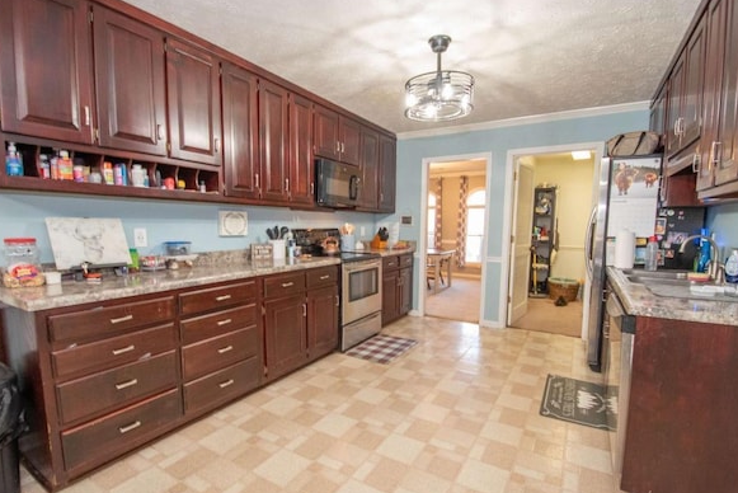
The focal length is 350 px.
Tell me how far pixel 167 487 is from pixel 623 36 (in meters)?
3.54

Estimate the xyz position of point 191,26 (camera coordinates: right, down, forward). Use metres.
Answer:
(-1.09, -1.34, 2.18)

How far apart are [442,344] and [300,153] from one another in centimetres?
232

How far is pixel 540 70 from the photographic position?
2.67 meters

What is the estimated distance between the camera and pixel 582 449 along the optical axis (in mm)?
1959

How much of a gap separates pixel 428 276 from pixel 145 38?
5.58 metres

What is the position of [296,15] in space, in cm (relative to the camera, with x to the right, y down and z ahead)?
(-41, -131, 203)

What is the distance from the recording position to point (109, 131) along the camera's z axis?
194 centimetres

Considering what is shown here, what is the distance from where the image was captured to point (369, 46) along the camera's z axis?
2.35 meters

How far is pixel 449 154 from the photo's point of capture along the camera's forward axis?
4.36 m

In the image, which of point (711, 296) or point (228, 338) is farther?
point (228, 338)

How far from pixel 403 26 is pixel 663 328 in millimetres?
2038

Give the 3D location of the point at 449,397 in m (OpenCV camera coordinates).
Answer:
(0.58, 1.09, 2.52)

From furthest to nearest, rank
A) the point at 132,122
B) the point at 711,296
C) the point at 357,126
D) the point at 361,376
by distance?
the point at 357,126 → the point at 361,376 → the point at 132,122 → the point at 711,296

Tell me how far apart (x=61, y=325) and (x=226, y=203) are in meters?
1.50

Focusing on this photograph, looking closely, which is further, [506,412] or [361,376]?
[361,376]

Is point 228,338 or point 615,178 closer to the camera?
point 228,338

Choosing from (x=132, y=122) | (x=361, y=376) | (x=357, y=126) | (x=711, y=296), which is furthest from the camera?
(x=357, y=126)

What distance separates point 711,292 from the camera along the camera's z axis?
1812mm

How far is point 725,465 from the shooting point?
54.9 inches

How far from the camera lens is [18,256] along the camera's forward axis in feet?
6.02

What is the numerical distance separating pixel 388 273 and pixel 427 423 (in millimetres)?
2074

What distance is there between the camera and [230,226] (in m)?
2.95
